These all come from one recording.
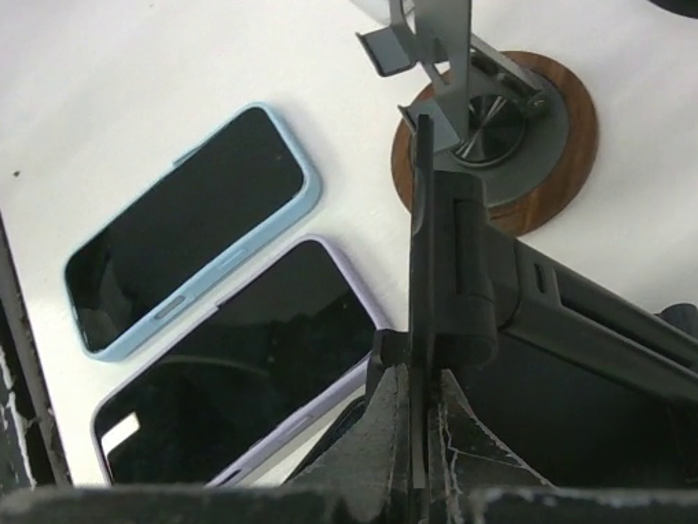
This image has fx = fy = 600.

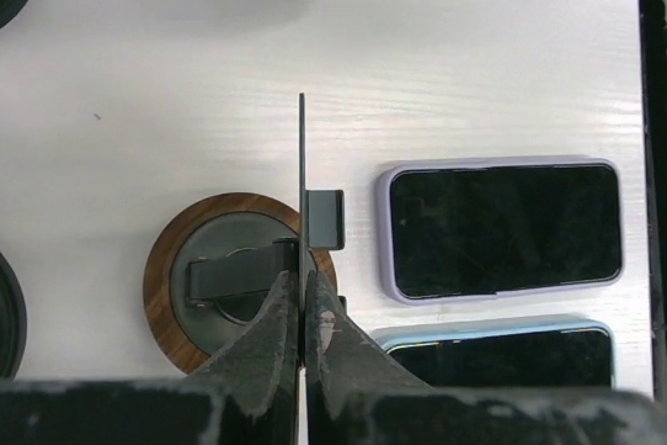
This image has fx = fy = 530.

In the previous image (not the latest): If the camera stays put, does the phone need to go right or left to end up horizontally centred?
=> Right
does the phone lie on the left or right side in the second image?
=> Right
